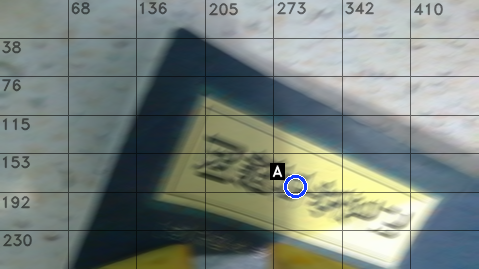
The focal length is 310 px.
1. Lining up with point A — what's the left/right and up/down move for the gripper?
Just 2.1 cm right and 1.8 cm up.
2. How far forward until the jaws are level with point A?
Roughly 1.3 cm.
